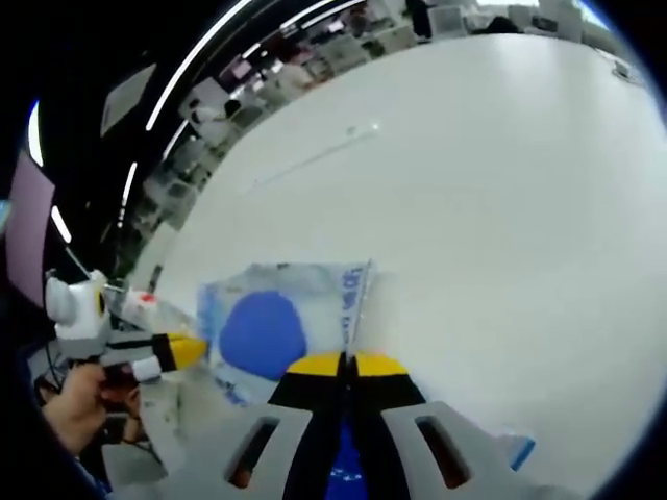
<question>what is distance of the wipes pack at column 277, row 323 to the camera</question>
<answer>15.9 cm.</answer>
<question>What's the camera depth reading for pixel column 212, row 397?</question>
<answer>17.5 cm.</answer>
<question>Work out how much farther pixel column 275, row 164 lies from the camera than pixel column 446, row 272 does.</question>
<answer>24.9 cm.</answer>
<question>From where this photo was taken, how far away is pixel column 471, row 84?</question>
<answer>21.1 cm.</answer>
